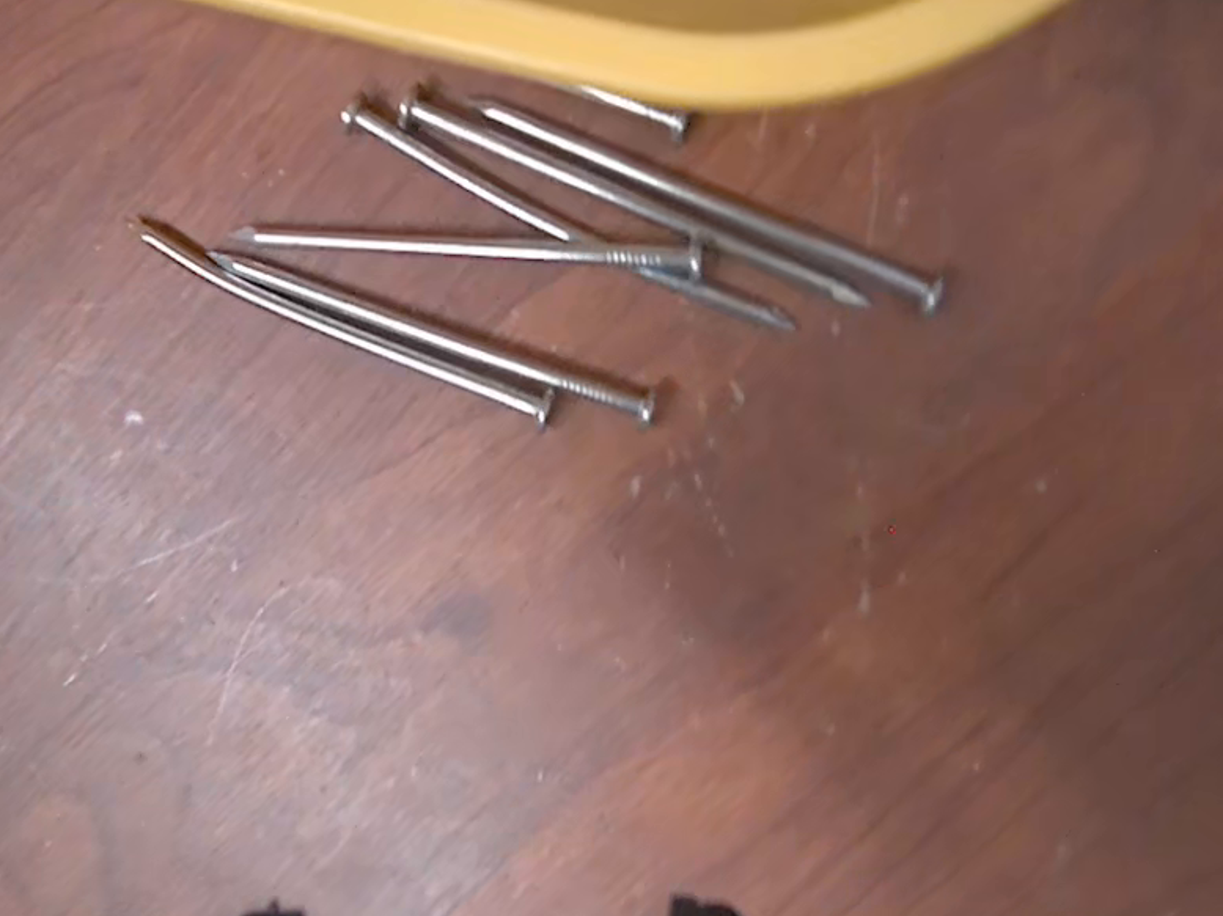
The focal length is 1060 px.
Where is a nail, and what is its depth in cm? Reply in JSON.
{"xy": [161, 239], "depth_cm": 17.2}
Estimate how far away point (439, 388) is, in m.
0.168
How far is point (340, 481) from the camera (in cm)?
17.2
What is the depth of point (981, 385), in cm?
15.5
